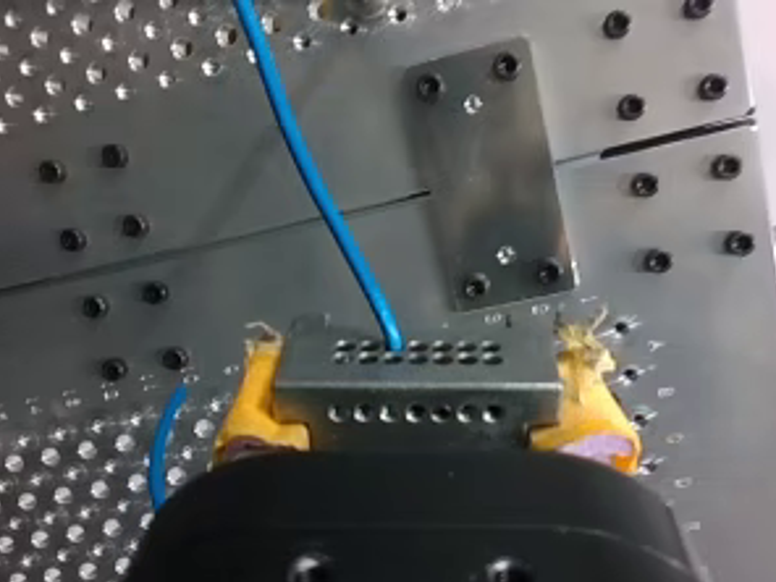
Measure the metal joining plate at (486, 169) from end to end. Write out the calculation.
Real size ≈ 10.3 cm
Endpoints: (460, 52), (511, 298)
Apparent size = √((511 - 460)² + (298 - 52)²) = 251 px
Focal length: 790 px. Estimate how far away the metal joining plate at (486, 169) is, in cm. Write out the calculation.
Depth = focal length · real size / apparent size = 790 · 10.3 / 251 = 32.4 cm
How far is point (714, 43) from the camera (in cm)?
30.9
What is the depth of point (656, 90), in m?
0.316
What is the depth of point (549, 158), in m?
0.321
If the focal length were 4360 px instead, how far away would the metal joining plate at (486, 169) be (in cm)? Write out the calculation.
Depth = focal length · real size / apparent size = 4360 · 10.3 / 251 = 178.9 cm
